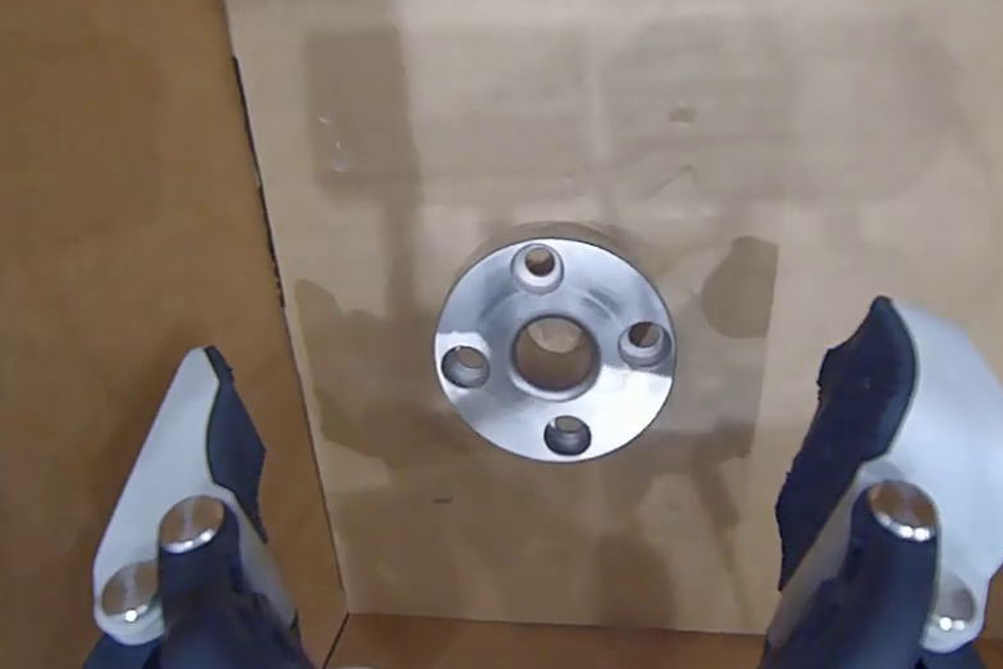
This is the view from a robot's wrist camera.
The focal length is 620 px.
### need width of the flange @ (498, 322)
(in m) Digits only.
0.057

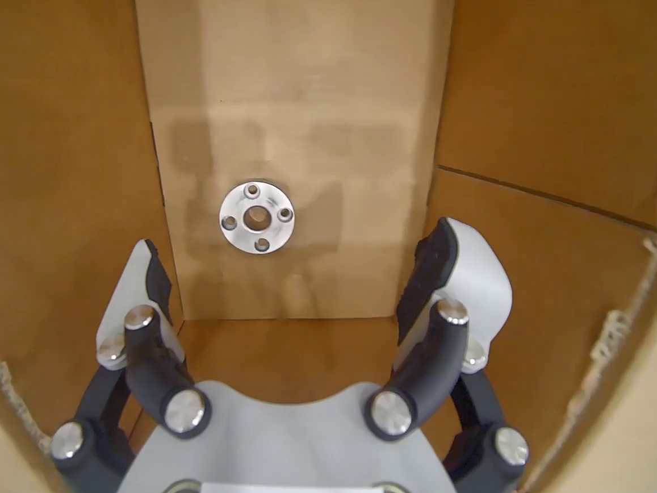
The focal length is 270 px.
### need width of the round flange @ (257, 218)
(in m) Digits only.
0.056

